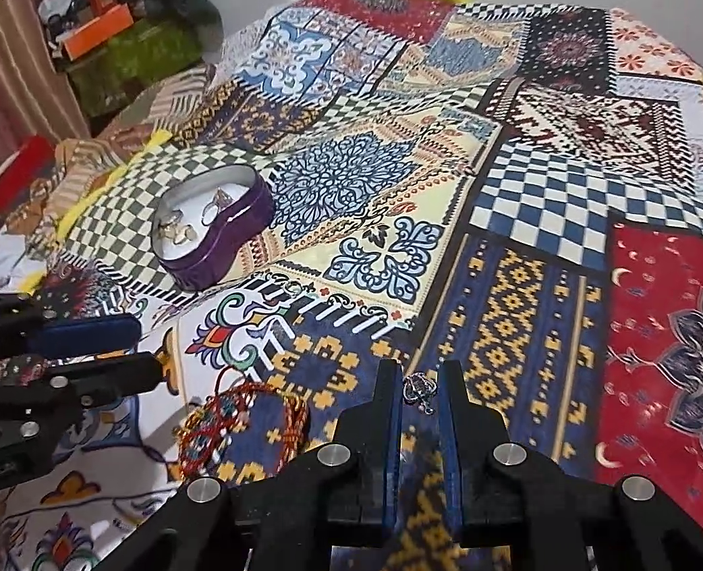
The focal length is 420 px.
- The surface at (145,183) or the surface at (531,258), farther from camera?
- The surface at (145,183)
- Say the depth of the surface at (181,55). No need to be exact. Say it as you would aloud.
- One hundred forty-seven centimetres
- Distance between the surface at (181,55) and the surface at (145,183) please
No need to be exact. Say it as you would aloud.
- One hundred forty-eight centimetres
